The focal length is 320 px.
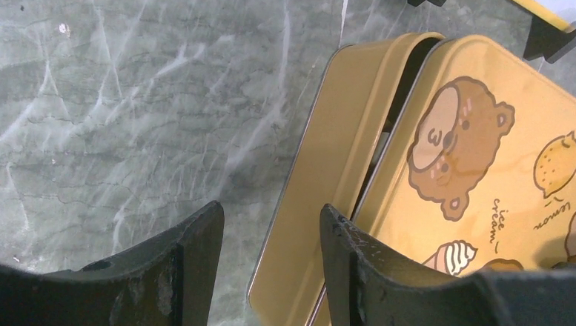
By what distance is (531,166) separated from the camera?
16.4cm

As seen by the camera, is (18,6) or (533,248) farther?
(533,248)

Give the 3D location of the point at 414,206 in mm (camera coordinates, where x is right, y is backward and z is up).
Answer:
(57, -143, -19)

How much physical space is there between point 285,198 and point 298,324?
0.224 ft

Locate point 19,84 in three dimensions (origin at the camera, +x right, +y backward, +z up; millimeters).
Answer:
(-107, -125, 31)

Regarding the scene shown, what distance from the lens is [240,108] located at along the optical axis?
170 mm

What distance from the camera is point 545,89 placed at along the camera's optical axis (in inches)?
6.13

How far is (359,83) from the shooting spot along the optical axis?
0.528 feet

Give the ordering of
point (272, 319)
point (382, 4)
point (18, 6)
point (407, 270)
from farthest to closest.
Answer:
point (382, 4) > point (272, 319) > point (18, 6) > point (407, 270)

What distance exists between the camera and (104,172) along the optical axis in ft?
0.478

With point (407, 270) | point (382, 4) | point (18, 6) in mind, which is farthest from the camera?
point (382, 4)

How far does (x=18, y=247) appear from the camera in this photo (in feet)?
0.445

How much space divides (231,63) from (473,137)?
121 millimetres

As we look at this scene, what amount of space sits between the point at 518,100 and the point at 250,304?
7.06 inches

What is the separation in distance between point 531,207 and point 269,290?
14.9 centimetres

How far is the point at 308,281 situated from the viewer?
0.152m

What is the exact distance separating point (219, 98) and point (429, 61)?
0.100m

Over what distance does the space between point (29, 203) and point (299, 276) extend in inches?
4.96

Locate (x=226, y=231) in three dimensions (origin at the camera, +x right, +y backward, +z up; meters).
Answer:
(-0.035, -0.181, -0.039)

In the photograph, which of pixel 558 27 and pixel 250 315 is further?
pixel 558 27

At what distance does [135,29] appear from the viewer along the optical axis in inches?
5.51

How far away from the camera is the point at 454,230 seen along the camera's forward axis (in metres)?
0.155

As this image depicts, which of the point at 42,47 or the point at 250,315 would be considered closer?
the point at 42,47
